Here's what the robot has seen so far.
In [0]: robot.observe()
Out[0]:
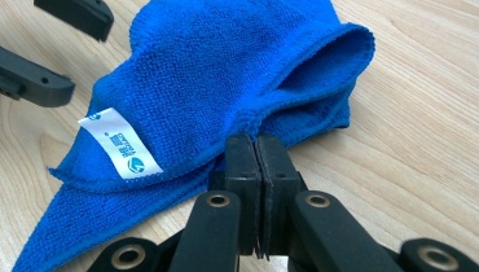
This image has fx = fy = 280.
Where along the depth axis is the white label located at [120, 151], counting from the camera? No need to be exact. 0.12 m.
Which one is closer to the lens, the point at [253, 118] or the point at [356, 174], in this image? The point at [253, 118].
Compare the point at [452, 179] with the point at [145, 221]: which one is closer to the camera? The point at [145, 221].
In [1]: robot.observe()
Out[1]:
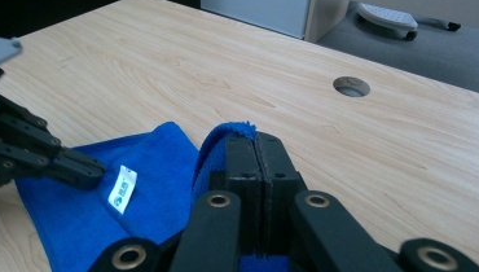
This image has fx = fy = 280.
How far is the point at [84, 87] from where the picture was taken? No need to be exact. 0.39 m.
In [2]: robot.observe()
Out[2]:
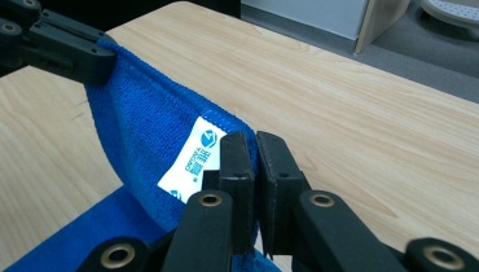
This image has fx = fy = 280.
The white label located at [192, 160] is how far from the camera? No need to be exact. 0.10 m.
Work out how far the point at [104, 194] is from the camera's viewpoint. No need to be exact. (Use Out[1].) 0.26 m.
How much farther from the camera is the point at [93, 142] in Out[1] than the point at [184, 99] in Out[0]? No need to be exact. 0.19 m.
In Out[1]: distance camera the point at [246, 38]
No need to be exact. 0.50 m.
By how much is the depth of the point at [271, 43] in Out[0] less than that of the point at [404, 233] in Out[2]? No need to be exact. 0.07 m.
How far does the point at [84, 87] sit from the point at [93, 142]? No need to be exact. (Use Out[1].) 0.12 m.
